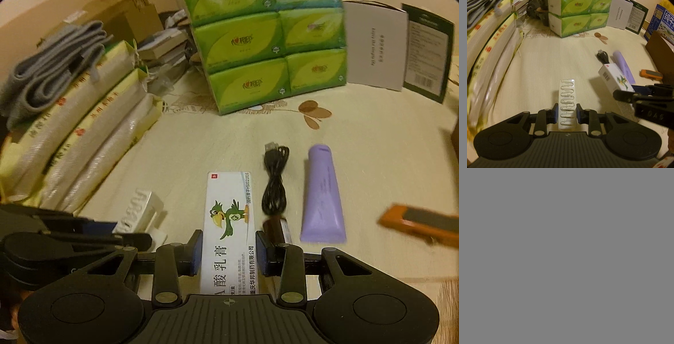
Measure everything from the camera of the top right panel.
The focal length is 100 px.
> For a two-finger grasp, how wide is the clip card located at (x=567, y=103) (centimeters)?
Roughly 2.7 centimetres.
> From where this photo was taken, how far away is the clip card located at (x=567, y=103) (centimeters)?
Close to 14.1 centimetres.
